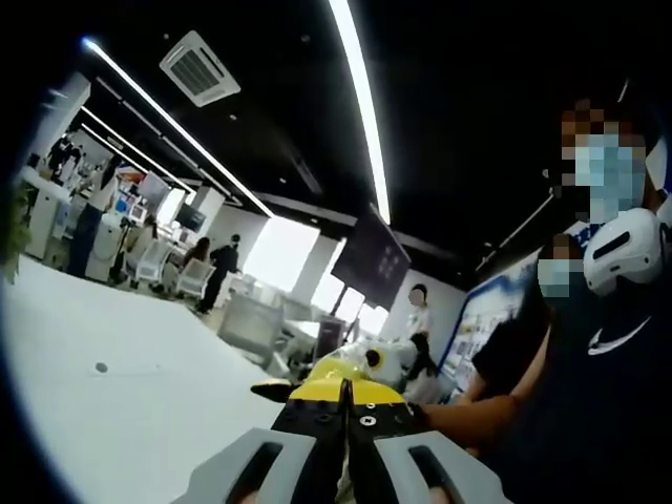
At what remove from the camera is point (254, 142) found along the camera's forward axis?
2.902m

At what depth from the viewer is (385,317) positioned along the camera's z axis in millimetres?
4571

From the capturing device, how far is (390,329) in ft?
14.728

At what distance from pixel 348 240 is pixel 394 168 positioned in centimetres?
214.4

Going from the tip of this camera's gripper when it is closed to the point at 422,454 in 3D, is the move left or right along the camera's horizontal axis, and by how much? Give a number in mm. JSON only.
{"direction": "right", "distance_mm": 25}

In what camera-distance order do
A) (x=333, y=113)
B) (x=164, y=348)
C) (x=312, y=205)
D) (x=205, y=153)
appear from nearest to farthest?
(x=164, y=348) → (x=333, y=113) → (x=205, y=153) → (x=312, y=205)

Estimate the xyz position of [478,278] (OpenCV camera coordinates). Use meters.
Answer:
(2.618, 0.068, 3.930)

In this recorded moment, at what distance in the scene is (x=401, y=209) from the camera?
11.092 ft

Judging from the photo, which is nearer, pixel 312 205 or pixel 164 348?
pixel 164 348

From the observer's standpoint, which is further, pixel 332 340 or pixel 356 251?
pixel 332 340

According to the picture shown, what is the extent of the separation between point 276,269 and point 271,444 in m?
5.561

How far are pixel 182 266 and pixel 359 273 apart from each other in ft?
9.627

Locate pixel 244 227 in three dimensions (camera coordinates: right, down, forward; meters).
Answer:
(-2.919, -1.352, 5.691)

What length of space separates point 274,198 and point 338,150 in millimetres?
2628

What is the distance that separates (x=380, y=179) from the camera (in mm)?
2200

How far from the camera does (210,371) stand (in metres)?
0.628

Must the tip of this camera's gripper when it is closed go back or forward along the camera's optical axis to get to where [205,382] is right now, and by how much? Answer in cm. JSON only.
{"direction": "forward", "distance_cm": 42.0}

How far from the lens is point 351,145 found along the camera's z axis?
2490mm

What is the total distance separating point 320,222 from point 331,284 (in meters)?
1.486

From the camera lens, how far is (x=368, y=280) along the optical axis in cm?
103.8

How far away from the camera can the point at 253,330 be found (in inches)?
60.84

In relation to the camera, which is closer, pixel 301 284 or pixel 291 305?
pixel 291 305

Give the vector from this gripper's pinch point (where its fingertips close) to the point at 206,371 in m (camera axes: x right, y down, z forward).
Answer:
(-0.493, 0.285, 0.487)

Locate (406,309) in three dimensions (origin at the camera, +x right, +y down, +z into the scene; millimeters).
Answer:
(1252, 719, 4583)

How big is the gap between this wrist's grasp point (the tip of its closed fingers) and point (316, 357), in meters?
0.900

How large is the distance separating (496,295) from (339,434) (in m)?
3.465

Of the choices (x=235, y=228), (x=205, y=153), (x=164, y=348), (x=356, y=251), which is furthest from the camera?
(x=235, y=228)
